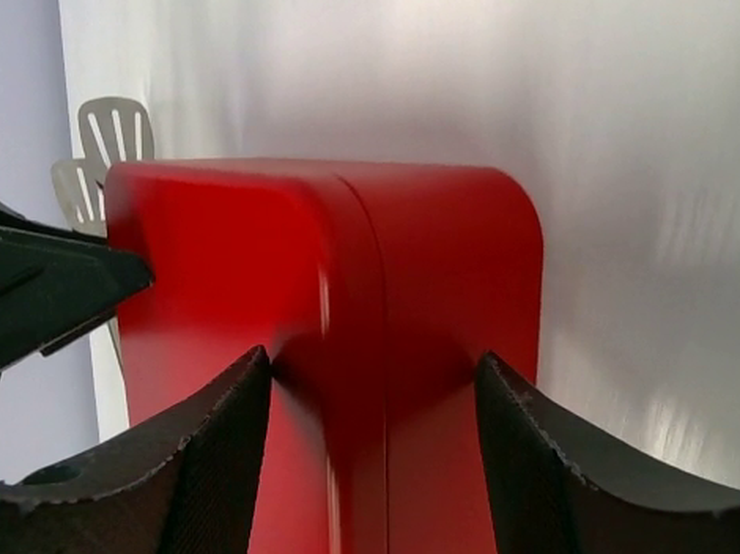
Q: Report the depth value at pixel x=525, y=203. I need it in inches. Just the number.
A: 6.1
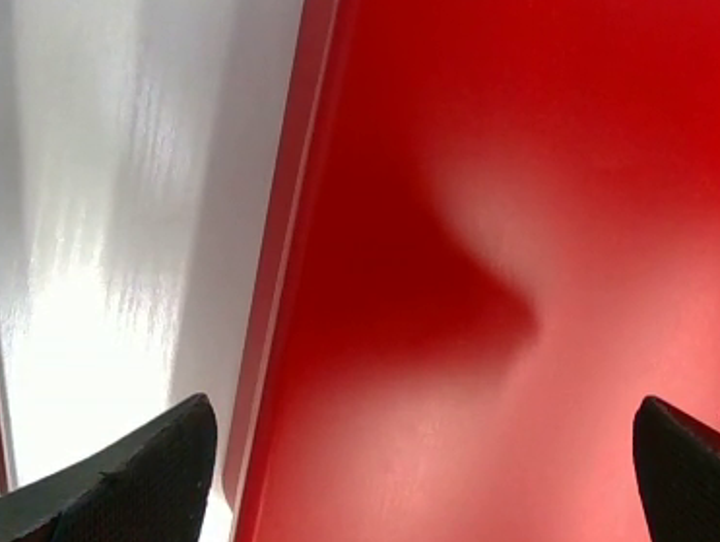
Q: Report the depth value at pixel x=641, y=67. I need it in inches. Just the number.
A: 6.3
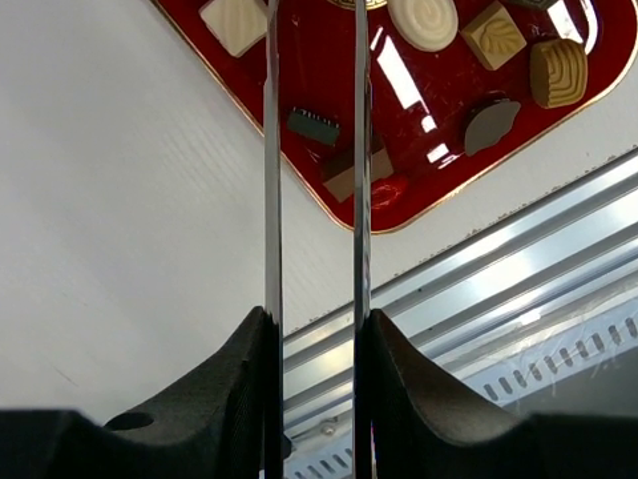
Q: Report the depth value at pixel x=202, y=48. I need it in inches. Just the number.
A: 9.2
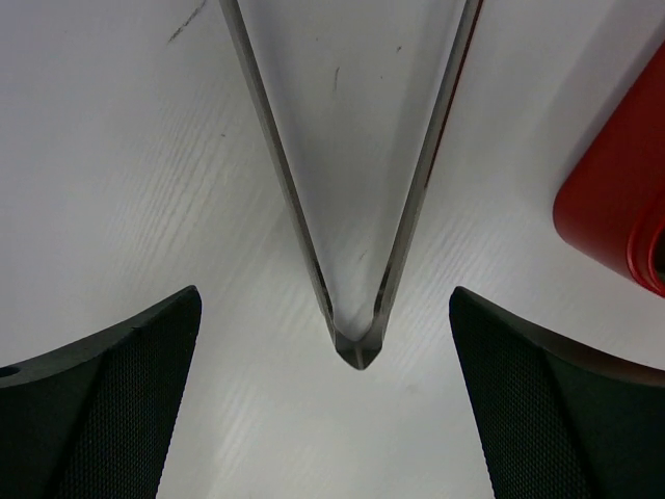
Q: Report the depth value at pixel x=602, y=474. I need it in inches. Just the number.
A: 2.8
